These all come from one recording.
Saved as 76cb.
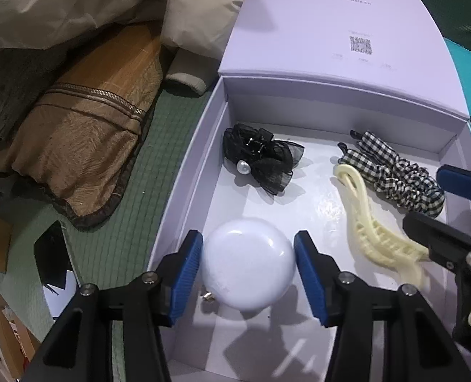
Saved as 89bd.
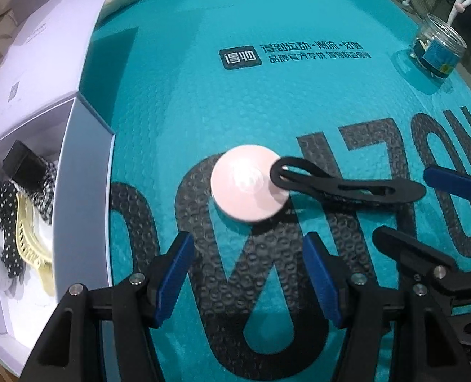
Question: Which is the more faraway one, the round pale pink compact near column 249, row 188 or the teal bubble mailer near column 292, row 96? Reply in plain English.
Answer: In this photo, of the round pale pink compact near column 249, row 188 and the teal bubble mailer near column 292, row 96, the more distant one is the teal bubble mailer.

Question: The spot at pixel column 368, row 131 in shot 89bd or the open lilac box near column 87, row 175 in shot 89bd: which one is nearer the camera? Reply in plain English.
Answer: Weighing the spot at pixel column 368, row 131 in shot 89bd against the open lilac box near column 87, row 175 in shot 89bd for camera distance, the nearer is the open lilac box near column 87, row 175 in shot 89bd.

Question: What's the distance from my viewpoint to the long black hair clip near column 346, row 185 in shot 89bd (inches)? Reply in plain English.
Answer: From the lens, the long black hair clip near column 346, row 185 in shot 89bd is about 4.9 inches away.

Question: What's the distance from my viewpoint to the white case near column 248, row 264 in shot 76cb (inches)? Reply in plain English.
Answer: As far as I can tell, the white case near column 248, row 264 in shot 76cb is 3.8 inches from the camera.

